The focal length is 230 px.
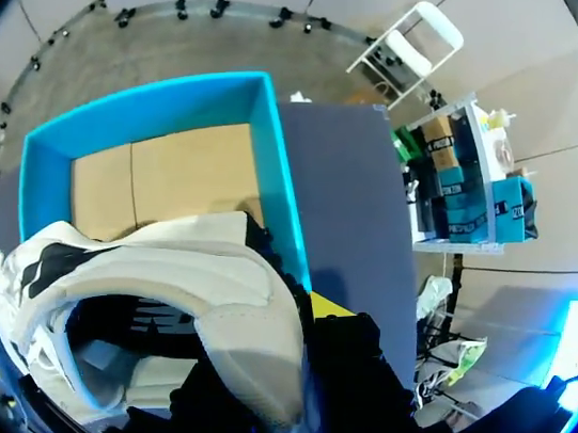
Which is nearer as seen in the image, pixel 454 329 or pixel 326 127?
pixel 326 127

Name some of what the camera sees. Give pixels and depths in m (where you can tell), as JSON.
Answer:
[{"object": "white shoe", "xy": [183, 270]}, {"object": "shoebox", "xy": [151, 93], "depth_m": 0.202}]

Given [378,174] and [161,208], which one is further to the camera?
[378,174]

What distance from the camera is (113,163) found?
28.9cm

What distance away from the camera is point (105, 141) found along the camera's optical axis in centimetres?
25.8

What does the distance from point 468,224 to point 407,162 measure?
1.625ft

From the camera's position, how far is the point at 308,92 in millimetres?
1287

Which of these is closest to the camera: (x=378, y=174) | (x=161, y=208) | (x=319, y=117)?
(x=161, y=208)

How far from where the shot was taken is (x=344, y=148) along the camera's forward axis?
16.66 inches

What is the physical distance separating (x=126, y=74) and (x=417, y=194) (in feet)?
6.61

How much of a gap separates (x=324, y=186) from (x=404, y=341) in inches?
16.95

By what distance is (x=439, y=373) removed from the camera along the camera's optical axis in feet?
2.55

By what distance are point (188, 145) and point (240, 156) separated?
0.299 feet

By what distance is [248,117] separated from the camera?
34.4 cm

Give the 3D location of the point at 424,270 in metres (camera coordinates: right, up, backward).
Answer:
(1.049, -0.426, -1.487)

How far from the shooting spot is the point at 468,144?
0.88 metres

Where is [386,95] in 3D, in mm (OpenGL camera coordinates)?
(774, 965, -1490)

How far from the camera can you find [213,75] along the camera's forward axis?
0.22m
